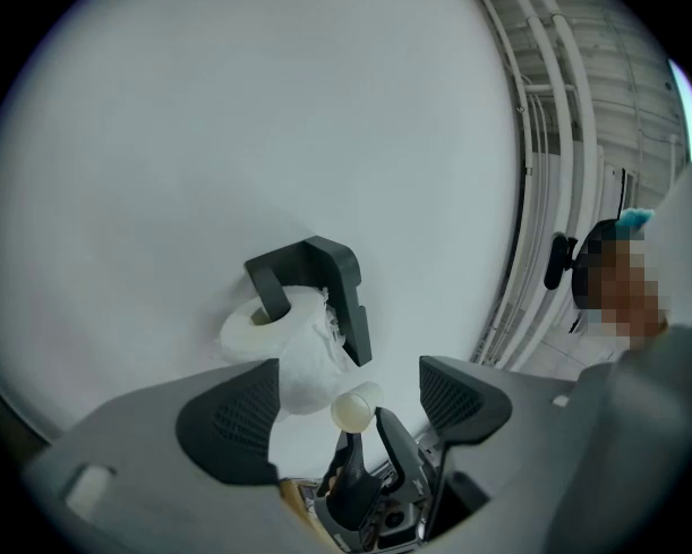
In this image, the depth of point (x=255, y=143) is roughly 0.156 m.
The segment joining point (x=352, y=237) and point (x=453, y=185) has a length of 0.343 m.
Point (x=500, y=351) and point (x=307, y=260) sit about 2.312 m from each other.
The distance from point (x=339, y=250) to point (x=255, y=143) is 0.162 m.
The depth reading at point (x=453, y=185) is 0.374 m.
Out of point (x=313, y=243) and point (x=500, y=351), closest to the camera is point (x=313, y=243).
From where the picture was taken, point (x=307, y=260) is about 0.222 m away.
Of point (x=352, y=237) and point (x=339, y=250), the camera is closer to point (x=339, y=250).
